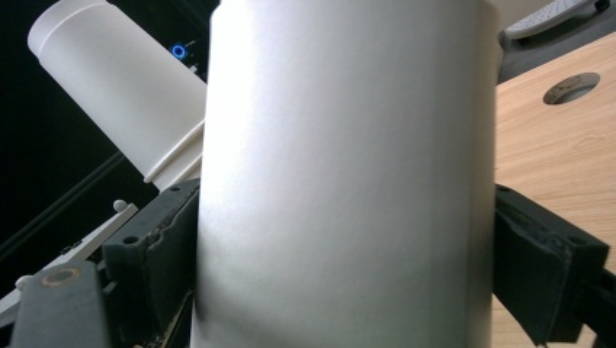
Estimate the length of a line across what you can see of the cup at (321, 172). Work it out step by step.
Actual size ≈ 6.6 cm
Opposite edges: (203, 169), (493, 178)
Size in pixels = √((493 − 203)² + (178 − 169)²) = 290 px
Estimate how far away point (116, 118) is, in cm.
20.9
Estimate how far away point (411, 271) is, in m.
0.06
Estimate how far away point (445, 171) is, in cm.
6.2
